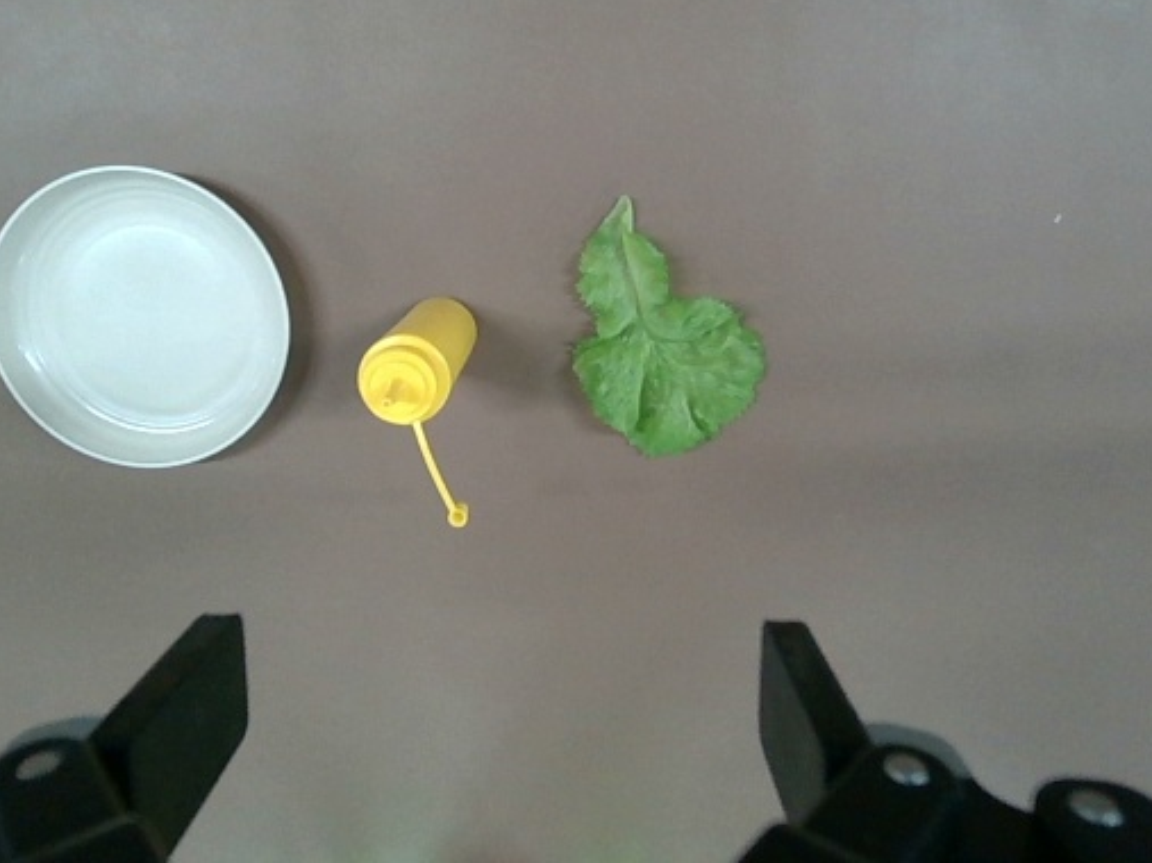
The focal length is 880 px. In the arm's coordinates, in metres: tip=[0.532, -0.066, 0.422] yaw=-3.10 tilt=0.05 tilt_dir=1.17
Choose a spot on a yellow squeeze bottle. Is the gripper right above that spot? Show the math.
Yellow squeeze bottle: at (410, 373)
Spot straight below the gripper: (559, 308)
Offset right in the image ≈ -0.070 m
Offset up in the image ≈ -0.008 m
Image right, in the arm's axes = (cos(yaw), sin(yaw)) = (cos(-3.10), sin(-3.10)) = (-0.999, -0.042)
Image up, in the arm's axes = (-sin(yaw), cos(yaw)) = (0.042, -0.999)
Move = offset right · image right + offset up · image up = -0.070 · (-0.999, -0.042) + (-0.008) · (0.042, -0.999) = (0.070, 0.011) m
New position = tip + move = (0.532, -0.066) + (0.070, 0.011) = (0.602, -0.055) m
Length of the move = √(0.070² + 0.011²) = 0.071 m
Lined up (within 0.02 m)? 0.071 ≥ 0.02, so no
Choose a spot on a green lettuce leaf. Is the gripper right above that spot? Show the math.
Green lettuce leaf: at (671, 364)
Spot straight below the gripper: (559, 308)
Offset right in the image ≈ 0.073 m
Offset up in the image ≈ -0.035 m
Image right, in the arm's axes = (cos(yaw), sin(yaw)) = (cos(-3.10), sin(-3.10)) = (-0.999, -0.042)
Image up, in the arm's axes = (-sin(yaw), cos(yaw)) = (0.042, -0.999)
Move = offset right · image right + offset up · image up = 0.073 · (-0.999, -0.042) + (-0.035) · (0.042, -0.999) = (-0.074, 0.032) m
New position = tip + move = (0.532, -0.066) + (-0.074, 0.032) = (0.458, -0.034) m
Length of the move = √((-0.074)² + 0.032²) = 0.081 m
Lined up (within 0.02 m)? 0.081 ≥ 0.02, so no
